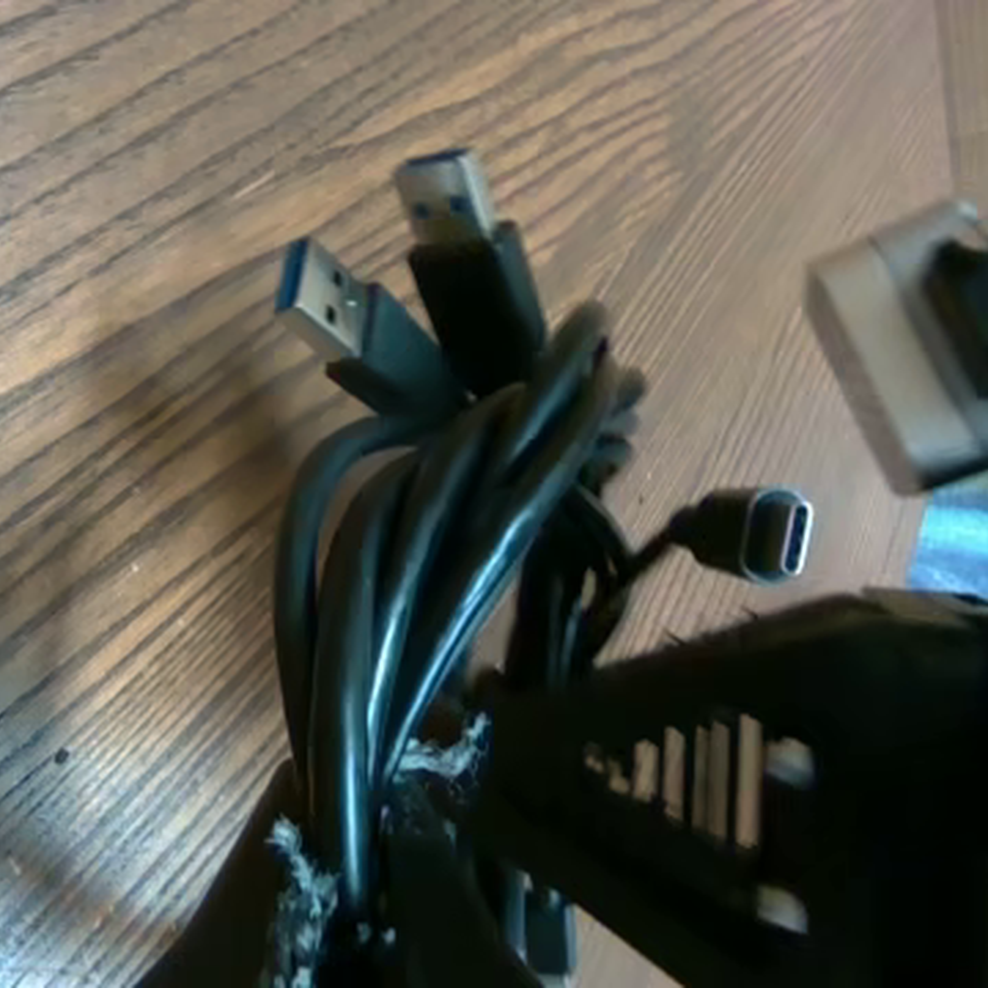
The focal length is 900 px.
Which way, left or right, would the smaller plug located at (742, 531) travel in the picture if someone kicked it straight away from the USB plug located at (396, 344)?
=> right
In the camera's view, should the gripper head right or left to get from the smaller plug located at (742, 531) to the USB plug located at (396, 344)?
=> left
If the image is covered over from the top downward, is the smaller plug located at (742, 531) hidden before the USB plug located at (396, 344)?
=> no
